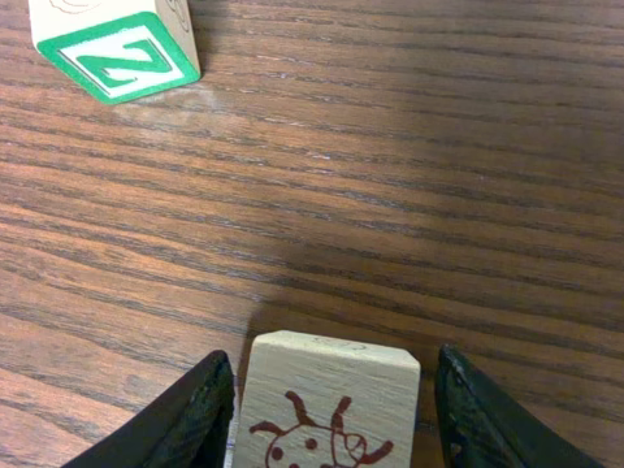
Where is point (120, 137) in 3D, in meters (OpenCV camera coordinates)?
(-0.056, -0.028, 0.124)

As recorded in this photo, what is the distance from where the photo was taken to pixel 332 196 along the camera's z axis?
0.372 ft

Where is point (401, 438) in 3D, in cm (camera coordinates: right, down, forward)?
(1.5, 3.4, 7.0)

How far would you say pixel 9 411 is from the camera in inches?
4.44

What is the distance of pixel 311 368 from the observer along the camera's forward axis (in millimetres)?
74

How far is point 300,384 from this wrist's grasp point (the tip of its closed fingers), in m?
0.023

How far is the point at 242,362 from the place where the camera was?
108 millimetres

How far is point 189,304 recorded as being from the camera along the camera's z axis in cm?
11.2

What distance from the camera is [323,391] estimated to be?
0.239 ft

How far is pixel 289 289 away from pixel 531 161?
0.071 metres

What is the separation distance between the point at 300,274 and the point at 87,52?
0.247 ft

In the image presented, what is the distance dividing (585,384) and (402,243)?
0.054 m

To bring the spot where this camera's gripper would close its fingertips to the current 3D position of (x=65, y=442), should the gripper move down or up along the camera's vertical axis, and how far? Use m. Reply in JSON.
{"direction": "down", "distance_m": 0.019}

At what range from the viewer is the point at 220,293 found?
112 mm

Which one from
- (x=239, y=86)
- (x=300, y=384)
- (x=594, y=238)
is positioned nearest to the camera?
(x=300, y=384)

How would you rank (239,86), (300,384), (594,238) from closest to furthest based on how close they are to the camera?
(300,384)
(594,238)
(239,86)

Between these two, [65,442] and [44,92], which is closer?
[65,442]

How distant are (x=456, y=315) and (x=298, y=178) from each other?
0.178ft

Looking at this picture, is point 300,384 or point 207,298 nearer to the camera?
point 300,384

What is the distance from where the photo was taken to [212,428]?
0.089m

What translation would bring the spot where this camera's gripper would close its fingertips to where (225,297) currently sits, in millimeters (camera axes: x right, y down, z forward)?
(-26, -18, 17)

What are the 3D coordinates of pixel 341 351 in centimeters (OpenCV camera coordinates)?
(0.5, 2.1, 7.5)

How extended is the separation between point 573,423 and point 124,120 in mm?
143

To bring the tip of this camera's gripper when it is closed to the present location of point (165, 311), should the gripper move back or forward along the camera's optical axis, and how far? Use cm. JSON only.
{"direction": "forward", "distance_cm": 1.8}

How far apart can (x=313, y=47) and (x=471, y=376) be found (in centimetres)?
9.7

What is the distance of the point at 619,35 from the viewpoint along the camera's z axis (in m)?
0.112
